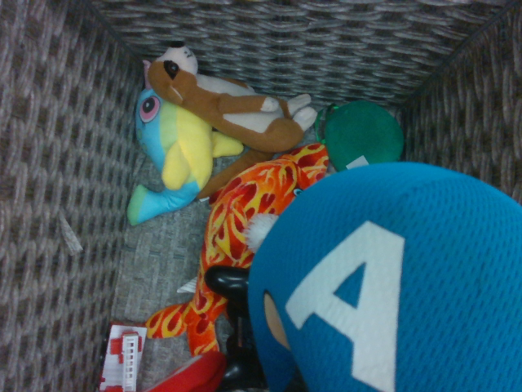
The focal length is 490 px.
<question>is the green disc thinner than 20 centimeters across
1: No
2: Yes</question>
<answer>2: Yes</answer>
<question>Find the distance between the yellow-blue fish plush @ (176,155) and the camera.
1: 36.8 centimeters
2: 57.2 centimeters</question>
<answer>2: 57.2 centimeters</answer>
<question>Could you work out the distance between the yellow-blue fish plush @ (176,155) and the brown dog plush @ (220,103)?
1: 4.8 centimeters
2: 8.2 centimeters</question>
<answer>2: 8.2 centimeters</answer>
